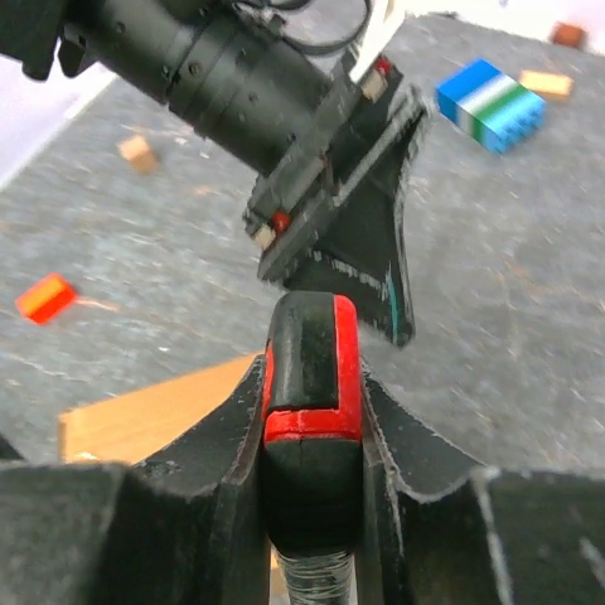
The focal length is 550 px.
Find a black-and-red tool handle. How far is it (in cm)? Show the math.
Location: (313, 381)
Opposite edges: (311, 293), (311, 553)
Size in pixels = 553 - 293 = 260 px
Real size ≈ 4.5 cm
Depth = focal length × real size / size in pixels = 550 × 4.5 / 260 = 9.5 cm
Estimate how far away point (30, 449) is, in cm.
52.6
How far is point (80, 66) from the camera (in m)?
0.23
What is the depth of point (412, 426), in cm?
9.1
